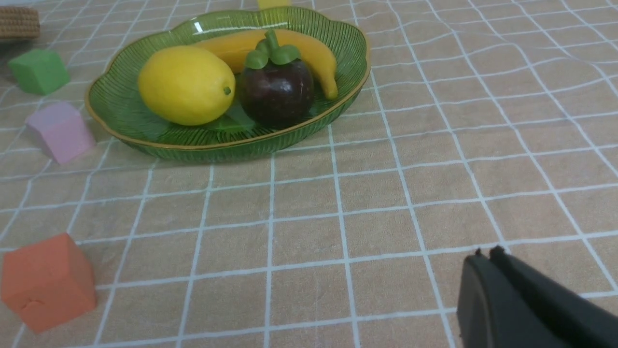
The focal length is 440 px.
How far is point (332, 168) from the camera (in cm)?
33.5
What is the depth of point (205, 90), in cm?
34.6
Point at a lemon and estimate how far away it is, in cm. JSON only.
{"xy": [185, 79], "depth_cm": 33.9}
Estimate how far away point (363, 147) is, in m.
0.351
